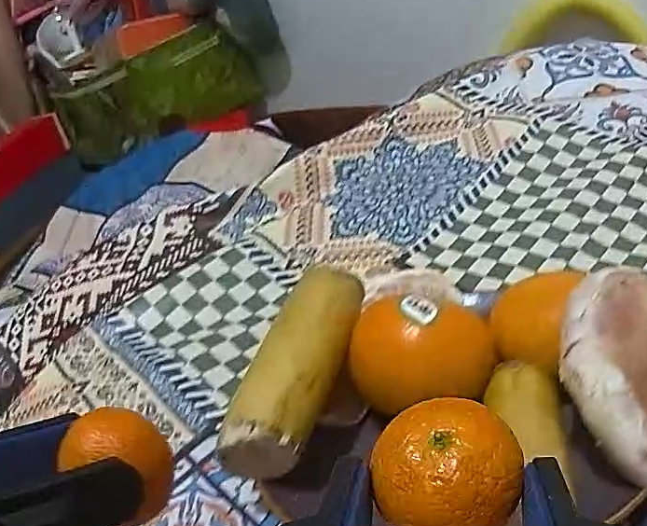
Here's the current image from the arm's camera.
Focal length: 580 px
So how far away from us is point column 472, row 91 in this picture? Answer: 0.504 m.
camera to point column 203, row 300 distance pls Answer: 0.388 m.
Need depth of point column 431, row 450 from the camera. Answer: 0.106 m.
